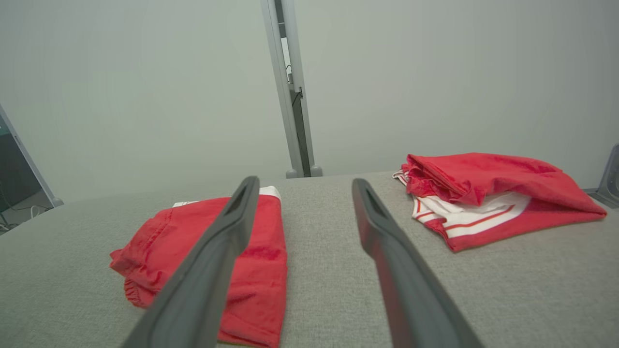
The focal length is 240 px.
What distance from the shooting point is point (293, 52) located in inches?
25.91

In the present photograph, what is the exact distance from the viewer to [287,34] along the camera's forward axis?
64.0cm

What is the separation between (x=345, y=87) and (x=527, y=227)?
573 mm

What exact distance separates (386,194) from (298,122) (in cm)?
49.4

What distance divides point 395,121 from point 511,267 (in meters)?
0.59

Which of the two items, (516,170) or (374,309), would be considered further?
(516,170)

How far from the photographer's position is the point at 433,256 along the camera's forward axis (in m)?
0.24

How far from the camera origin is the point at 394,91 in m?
0.68

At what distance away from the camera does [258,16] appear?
2.019 feet

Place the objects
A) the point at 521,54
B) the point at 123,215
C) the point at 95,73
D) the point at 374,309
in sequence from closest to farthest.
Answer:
1. the point at 374,309
2. the point at 123,215
3. the point at 521,54
4. the point at 95,73

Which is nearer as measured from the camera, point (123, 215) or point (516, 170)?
point (516, 170)

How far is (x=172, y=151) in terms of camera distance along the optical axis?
82.5 cm

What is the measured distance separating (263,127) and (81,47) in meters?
0.61

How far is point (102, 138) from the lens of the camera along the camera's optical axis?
83.0cm

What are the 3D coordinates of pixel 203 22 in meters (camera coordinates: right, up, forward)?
(-0.287, 0.467, 0.635)

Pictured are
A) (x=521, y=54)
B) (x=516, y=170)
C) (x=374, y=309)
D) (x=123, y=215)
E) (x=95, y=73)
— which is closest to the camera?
(x=374, y=309)

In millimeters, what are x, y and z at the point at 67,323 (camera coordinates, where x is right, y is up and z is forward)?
(-243, -133, 223)

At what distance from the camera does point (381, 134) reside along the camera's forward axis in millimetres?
741

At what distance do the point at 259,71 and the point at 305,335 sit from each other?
2.278 ft

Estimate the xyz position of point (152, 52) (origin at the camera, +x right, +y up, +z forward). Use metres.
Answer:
(-0.463, 0.415, 0.682)

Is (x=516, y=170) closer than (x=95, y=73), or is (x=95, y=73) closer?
(x=516, y=170)

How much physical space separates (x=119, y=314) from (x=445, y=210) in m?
0.37

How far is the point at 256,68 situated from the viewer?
0.68 m
